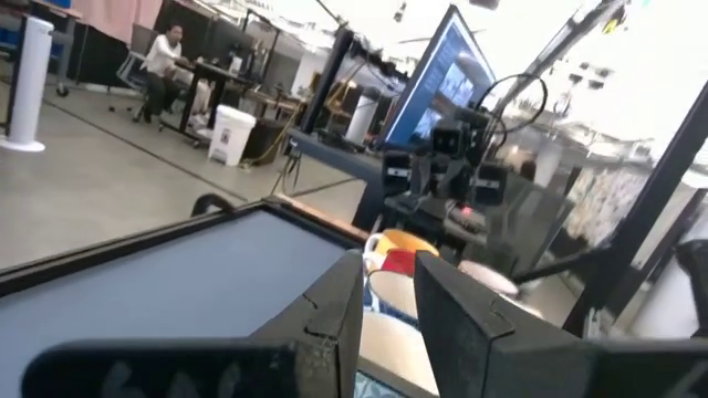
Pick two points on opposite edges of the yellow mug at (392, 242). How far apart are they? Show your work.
Real size ≈ 9.1 cm
Endpoints: (366, 242), (426, 242)
Size in pixels = 426 − 366 = 60 px
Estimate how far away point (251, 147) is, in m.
3.762
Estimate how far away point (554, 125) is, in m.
4.170
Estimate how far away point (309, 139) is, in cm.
123.0
